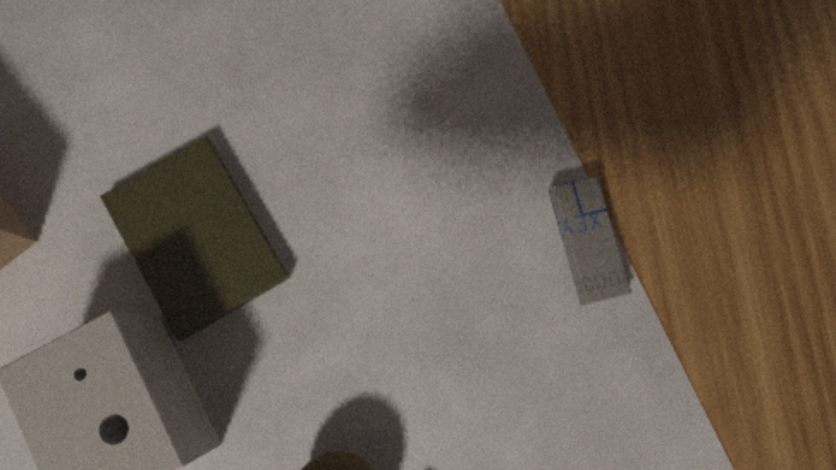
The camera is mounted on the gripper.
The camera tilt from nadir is 11 deg.
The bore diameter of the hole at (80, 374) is 0.2 inches.
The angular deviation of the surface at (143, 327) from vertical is 0 deg.
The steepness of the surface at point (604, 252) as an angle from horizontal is 0 deg.
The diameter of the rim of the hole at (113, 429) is 0.4 inches.
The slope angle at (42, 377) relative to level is 0 deg.
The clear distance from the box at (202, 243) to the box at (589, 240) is 5.1 inches.
